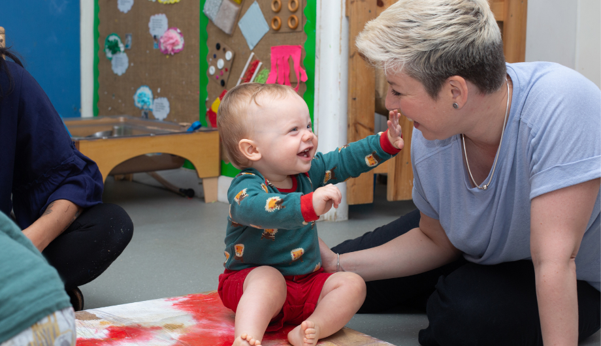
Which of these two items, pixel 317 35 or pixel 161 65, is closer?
pixel 317 35

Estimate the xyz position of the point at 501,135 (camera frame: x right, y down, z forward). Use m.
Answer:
(0.39, -0.07, 1.06)

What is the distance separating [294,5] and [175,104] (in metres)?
1.21

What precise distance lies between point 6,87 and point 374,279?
97 cm

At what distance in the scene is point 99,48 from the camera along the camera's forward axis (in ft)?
13.3

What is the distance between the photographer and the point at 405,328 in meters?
1.41

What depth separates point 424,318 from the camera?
1485 millimetres

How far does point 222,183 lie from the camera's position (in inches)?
121

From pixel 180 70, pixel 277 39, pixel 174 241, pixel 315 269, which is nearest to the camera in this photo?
pixel 315 269

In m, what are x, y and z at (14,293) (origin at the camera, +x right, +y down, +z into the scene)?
(-0.24, 0.10, 0.45)

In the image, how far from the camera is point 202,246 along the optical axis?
86.1 inches

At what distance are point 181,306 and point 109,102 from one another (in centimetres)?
311

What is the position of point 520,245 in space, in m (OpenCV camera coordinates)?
(0.46, 0.15, 1.13)

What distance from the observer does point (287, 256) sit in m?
1.12

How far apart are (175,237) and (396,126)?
1.41 meters

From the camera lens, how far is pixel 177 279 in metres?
1.79

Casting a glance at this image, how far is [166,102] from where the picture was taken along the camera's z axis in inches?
138

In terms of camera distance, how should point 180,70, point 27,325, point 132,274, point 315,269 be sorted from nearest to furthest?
1. point 27,325
2. point 315,269
3. point 132,274
4. point 180,70

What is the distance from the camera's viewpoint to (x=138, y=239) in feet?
7.47

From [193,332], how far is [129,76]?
3.05m

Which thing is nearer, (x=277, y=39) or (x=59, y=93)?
(x=277, y=39)

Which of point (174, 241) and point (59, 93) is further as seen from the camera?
point (59, 93)

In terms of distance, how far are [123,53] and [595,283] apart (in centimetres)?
343
